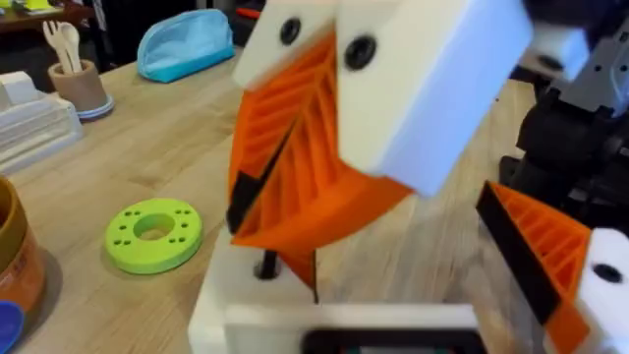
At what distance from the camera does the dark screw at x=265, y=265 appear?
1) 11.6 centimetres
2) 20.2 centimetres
1) 11.6 centimetres
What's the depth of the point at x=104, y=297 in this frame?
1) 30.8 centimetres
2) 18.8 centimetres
1) 30.8 centimetres
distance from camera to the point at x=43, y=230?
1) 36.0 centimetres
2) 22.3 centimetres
1) 36.0 centimetres
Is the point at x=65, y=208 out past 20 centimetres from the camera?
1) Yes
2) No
1) Yes
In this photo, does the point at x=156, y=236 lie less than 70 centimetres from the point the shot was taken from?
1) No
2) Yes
2) Yes
